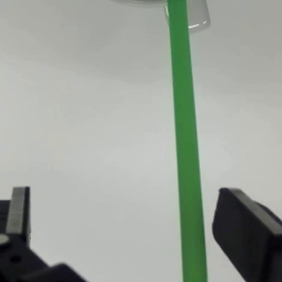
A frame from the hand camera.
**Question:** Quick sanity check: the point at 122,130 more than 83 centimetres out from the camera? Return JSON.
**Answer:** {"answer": false}

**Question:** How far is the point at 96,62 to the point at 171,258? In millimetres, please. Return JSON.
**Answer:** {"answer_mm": 241}

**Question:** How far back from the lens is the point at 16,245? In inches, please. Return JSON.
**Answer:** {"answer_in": 4}

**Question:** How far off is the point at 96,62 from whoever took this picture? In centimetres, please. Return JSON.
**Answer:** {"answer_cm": 33}

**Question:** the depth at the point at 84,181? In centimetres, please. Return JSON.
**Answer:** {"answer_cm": 41}

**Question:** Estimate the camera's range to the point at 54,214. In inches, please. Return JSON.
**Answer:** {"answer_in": 18}

